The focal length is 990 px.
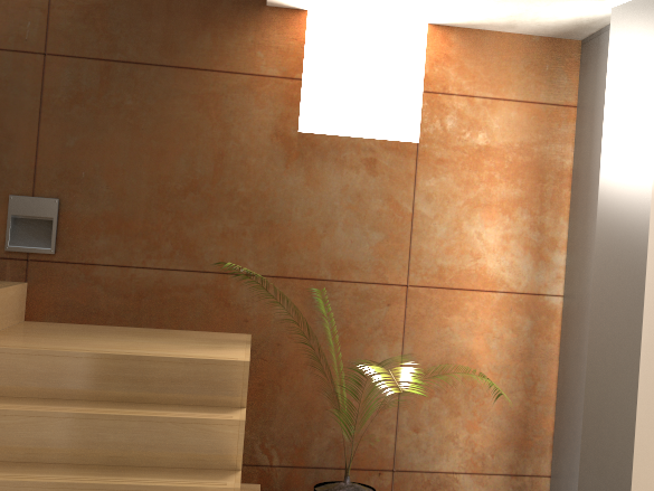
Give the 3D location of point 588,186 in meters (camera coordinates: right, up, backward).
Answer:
(1.26, 0.29, -4.69)

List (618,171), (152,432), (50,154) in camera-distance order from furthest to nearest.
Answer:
(50,154) → (618,171) → (152,432)

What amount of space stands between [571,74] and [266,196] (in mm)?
1669

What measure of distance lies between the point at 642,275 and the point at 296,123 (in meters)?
1.90

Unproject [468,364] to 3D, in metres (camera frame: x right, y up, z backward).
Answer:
(0.71, -0.59, -4.95)

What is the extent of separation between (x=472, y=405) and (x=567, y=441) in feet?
1.65

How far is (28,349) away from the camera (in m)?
3.82

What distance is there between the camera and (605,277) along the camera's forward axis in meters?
4.05

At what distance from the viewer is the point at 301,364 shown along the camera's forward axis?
4890mm

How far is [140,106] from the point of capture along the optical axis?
190 inches

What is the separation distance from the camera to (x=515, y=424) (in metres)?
4.97

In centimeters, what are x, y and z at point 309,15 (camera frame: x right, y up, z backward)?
(-9, 116, -498)

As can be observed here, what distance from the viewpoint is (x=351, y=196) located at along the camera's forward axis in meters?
4.89

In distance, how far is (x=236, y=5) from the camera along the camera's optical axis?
484 centimetres

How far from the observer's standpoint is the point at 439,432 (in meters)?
4.94

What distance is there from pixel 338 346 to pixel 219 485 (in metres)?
1.59

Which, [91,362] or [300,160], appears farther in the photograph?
[300,160]

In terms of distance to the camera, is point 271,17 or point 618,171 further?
point 271,17

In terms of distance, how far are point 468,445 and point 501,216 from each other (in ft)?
3.81

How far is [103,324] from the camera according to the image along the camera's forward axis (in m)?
4.82

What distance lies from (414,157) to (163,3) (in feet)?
4.64

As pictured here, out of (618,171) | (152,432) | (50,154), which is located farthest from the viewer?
(50,154)

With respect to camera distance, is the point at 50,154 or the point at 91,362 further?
the point at 50,154
